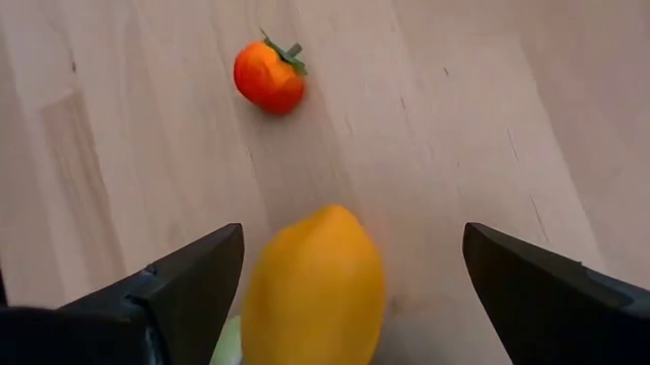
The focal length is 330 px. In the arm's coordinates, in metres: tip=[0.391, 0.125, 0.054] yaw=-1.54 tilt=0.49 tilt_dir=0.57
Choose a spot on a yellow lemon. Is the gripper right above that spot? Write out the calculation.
Yellow lemon: at (313, 289)
Going straight down, the gripper lands at: (367, 232)
Error right in the picture ≈ -0.018 m
Error up in the picture ≈ -0.019 m
Picture right, in the arm's axes = (cos(yaw), sin(yaw)) = (cos(-1.54), sin(-1.54)) = (0.031, -1.000)
Picture up, in the arm's axes = (-sin(yaw), cos(yaw)) = (1.000, 0.031)
Move = error right × picture right + error up × picture up = -0.018 × (0.031, -1.000) + (-0.019) × (1.000, 0.031) = (-0.020, 0.017) m
Goal = tip + move = (0.391, 0.125) + (-0.020, 0.017) = (0.371, 0.142) m
Distance to move = √((-0.020)² + 0.017²) = 0.026 m
Lined up (within 0.02 m)? 0.026 ≥ 0.02, so no
